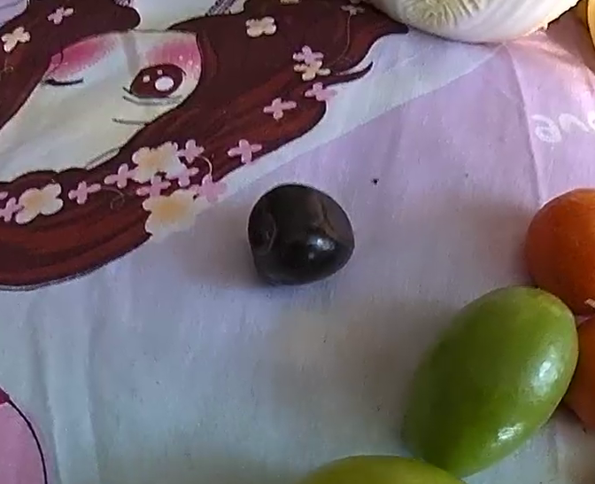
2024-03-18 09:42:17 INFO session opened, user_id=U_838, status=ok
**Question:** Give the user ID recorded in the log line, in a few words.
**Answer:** U_838

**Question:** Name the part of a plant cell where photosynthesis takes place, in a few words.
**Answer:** The chloroplast

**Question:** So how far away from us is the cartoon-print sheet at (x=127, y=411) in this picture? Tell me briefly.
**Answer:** Roughly 13.4 cm.

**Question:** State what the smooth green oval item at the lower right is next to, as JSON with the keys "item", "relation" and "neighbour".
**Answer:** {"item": "green oval item", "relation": "next to", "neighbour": "orange round items"}

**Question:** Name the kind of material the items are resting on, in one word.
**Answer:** Fabric

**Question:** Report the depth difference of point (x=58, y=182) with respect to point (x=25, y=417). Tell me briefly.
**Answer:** Just about 4.4 cm.

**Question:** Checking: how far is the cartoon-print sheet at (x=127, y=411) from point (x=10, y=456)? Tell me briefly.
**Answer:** Roughly 3.7 cm.

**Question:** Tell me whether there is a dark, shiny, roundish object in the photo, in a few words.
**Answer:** Yes, there is.

